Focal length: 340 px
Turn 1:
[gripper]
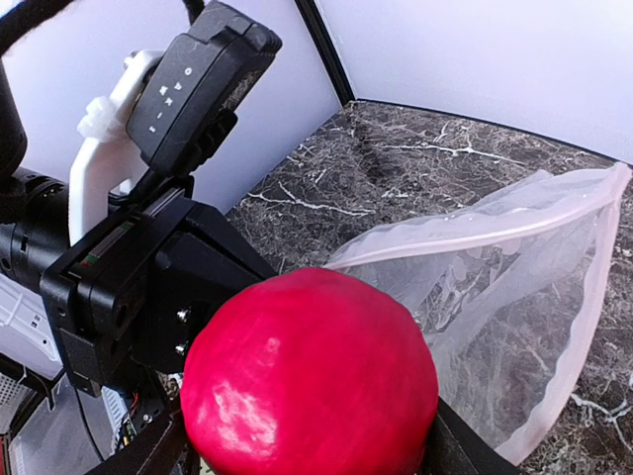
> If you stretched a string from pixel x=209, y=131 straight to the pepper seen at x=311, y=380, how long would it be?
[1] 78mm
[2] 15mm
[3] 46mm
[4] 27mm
1
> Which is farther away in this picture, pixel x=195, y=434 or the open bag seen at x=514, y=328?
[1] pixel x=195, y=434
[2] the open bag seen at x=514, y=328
2
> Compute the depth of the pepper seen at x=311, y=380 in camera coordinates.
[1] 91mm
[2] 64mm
2
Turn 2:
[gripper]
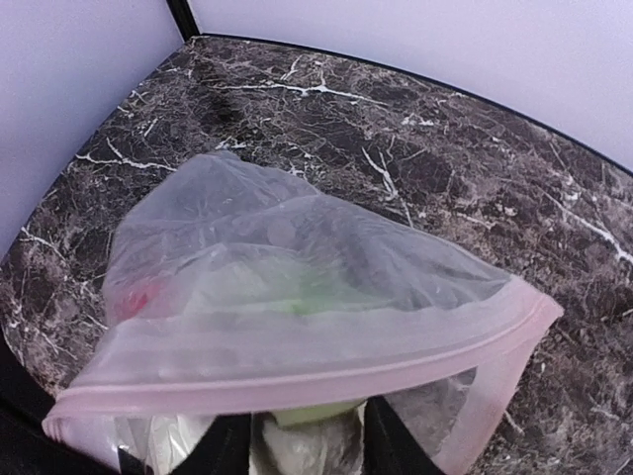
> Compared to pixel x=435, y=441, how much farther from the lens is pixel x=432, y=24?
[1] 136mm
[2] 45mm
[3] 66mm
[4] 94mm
1
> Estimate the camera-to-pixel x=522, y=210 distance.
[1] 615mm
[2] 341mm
2
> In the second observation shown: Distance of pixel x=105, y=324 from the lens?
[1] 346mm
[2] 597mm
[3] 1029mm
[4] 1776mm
1
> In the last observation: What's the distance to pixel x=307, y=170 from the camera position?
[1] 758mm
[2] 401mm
2
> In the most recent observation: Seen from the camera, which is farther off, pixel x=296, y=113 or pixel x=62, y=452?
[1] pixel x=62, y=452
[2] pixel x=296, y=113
2
